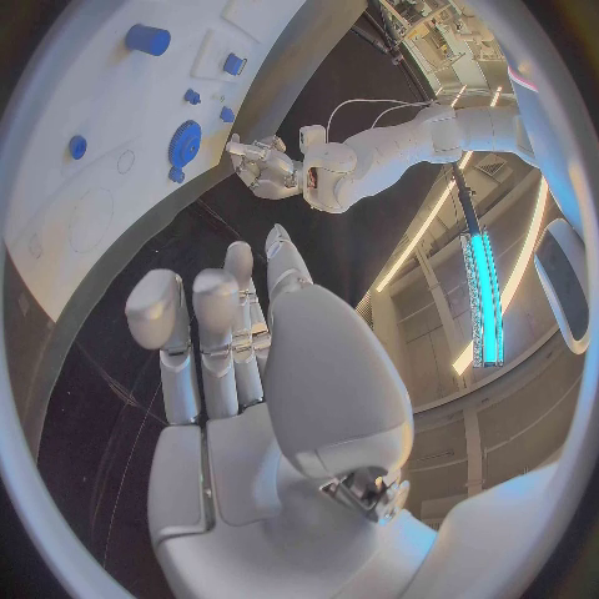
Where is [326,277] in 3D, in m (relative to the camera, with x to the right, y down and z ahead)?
(0.256, -0.133, 1.300)

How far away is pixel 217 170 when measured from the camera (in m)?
0.355

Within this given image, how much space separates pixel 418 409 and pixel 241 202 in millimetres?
2173

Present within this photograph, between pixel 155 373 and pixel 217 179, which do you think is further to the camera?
pixel 155 373

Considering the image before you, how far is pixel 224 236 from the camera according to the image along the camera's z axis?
793 millimetres

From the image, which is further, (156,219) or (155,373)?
(155,373)

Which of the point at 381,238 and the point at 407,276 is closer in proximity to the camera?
the point at 381,238

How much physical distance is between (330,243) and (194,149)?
1.065 metres

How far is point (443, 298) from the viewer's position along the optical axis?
1.770 meters

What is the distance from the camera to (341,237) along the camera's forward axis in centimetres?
115.1

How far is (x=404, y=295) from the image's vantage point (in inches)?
105.38

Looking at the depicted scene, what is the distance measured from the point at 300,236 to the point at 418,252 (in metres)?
2.542

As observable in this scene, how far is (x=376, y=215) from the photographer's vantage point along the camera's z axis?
1.093 m

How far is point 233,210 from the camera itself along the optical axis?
2.647 feet

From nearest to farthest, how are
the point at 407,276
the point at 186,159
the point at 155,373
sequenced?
the point at 186,159, the point at 155,373, the point at 407,276

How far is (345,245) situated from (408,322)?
2.171 meters

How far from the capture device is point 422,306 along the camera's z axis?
2.310 metres

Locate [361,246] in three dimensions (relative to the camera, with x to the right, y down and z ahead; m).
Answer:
(0.518, -0.321, 1.205)

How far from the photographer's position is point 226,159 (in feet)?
1.182

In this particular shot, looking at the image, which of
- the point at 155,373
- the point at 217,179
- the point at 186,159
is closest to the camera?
the point at 186,159

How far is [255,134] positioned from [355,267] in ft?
3.571

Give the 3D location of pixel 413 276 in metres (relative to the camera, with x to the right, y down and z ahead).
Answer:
(2.197, -0.328, 2.613)

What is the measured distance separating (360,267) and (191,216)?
120.1 centimetres
